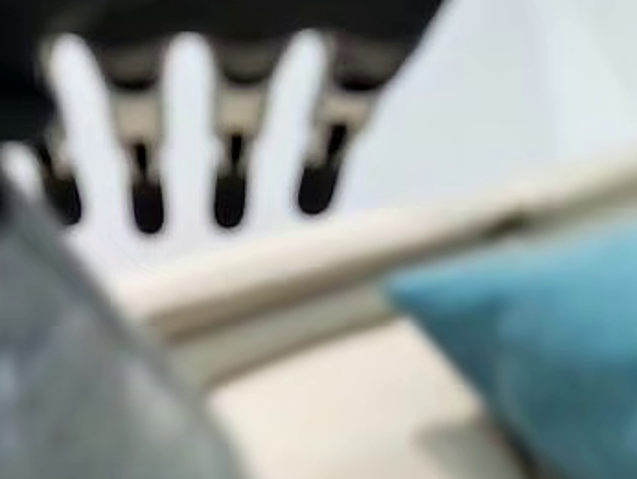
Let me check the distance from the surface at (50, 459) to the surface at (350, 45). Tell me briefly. The distance separating the surface at (50, 459) and the surface at (350, 45) is roughly 3.6 in.
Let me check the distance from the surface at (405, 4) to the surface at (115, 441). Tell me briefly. The distance separating the surface at (405, 4) and the surface at (115, 441) is roughly 3.6 in.
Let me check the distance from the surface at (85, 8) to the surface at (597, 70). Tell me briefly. The distance separating the surface at (85, 8) and the surface at (597, 70) is roughly 41.8 in.
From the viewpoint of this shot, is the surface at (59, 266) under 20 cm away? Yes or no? yes
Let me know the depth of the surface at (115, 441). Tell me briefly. The depth of the surface at (115, 441) is 4.1 in.
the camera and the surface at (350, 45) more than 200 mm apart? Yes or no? no
